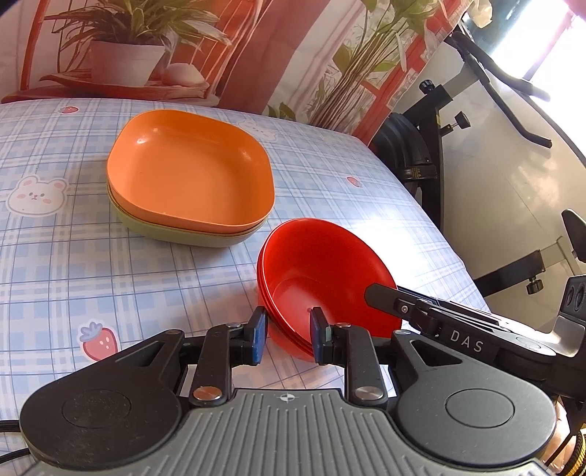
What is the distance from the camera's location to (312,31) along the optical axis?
1.481 ft

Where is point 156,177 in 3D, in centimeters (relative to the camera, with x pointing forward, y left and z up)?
(22.9, 12.1, 6.4)

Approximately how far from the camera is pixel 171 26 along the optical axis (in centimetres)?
33.3

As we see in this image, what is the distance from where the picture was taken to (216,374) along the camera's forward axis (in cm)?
6.7

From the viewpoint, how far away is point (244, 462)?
0.126 ft

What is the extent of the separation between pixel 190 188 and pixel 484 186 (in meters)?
1.099

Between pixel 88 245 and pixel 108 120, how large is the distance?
206 millimetres

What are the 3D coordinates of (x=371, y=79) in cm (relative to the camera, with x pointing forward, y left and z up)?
(61.1, -22.5, 45.0)

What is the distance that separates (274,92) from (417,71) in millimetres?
460

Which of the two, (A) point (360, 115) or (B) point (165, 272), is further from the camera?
(A) point (360, 115)

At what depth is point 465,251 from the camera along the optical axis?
965mm

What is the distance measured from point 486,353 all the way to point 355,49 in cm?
67.4

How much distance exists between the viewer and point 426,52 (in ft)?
1.879

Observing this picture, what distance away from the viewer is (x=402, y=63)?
0.592m

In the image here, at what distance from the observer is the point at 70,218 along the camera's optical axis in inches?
7.14

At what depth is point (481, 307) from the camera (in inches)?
16.56

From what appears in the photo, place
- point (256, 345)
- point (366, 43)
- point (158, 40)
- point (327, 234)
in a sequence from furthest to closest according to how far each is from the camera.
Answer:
point (366, 43) > point (158, 40) > point (327, 234) > point (256, 345)

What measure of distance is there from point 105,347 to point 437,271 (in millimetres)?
456

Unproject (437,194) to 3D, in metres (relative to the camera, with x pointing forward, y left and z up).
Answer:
(0.777, -0.481, 0.168)

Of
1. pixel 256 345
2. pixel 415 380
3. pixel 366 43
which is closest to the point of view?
pixel 415 380

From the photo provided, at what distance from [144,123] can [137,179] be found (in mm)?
66

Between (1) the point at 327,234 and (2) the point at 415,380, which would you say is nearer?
(2) the point at 415,380

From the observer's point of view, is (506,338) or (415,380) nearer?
(415,380)
